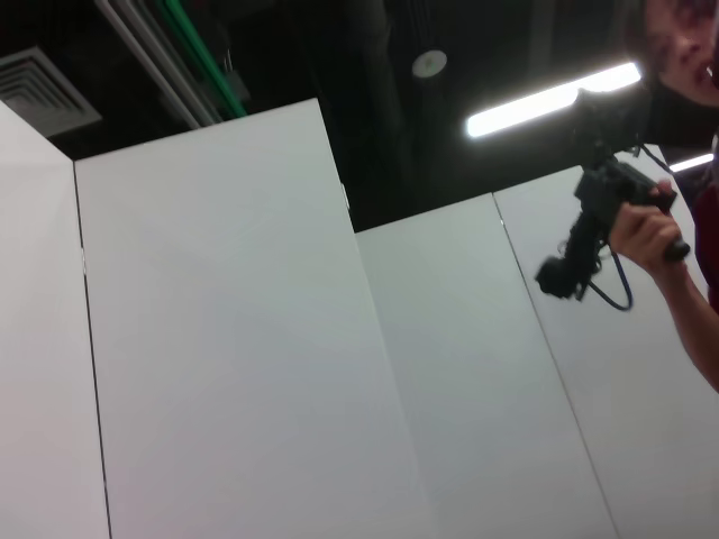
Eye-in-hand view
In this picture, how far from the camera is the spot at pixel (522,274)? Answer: 4.9ft
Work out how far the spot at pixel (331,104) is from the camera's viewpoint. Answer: 12.3ft
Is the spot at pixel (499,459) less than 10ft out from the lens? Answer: yes
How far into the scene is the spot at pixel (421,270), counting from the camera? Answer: 5.1ft
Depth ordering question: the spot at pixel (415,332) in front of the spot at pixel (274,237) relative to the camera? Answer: no
